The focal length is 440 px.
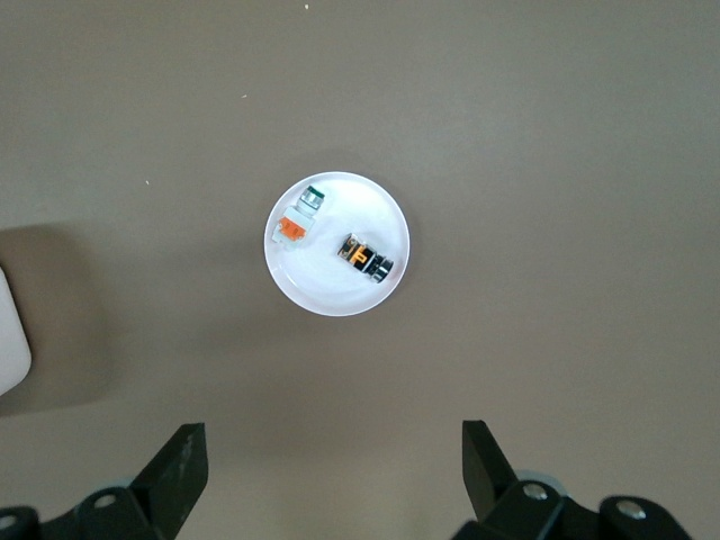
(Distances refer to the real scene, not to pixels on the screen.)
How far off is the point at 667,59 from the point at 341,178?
1.375 feet

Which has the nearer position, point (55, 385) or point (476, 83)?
point (476, 83)

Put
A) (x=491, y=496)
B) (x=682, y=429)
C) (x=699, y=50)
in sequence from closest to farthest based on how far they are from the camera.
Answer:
(x=491, y=496) → (x=699, y=50) → (x=682, y=429)

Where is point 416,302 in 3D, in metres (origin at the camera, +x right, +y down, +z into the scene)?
(0.072, 0.040, 0.583)

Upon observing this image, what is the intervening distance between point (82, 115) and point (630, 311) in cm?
75.6

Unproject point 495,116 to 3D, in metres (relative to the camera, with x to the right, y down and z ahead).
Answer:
(0.164, -0.192, 0.536)

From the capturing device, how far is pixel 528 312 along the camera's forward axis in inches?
22.95

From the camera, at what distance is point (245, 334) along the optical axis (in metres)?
0.596

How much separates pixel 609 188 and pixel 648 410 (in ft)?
1.045

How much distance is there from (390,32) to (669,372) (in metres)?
0.584

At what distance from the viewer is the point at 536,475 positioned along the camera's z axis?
0.629 metres

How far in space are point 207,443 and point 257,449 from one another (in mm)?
72

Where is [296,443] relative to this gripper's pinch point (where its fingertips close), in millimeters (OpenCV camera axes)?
(-85, 188, 462)

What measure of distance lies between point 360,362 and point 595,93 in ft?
1.491

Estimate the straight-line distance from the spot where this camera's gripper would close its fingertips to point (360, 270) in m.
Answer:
0.387

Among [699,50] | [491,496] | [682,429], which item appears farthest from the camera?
[682,429]

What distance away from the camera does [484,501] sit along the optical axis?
12.3cm

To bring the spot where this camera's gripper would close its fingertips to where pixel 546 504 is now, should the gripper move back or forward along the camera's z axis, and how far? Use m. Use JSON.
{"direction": "back", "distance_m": 0.064}

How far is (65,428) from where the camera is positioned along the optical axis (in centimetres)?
62.7

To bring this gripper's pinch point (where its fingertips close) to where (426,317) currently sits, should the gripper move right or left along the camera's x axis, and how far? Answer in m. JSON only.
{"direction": "right", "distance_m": 0.097}

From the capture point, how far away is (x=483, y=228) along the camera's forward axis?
1.847 feet

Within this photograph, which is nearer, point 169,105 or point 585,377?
point 169,105

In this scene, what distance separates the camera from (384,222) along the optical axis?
1.833 feet

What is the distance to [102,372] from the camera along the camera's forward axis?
61.0cm

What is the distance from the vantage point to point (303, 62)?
20.79 inches

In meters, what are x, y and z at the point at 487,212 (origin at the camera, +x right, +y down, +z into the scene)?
(0.160, -0.077, 0.559)

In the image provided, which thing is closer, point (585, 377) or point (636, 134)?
point (636, 134)
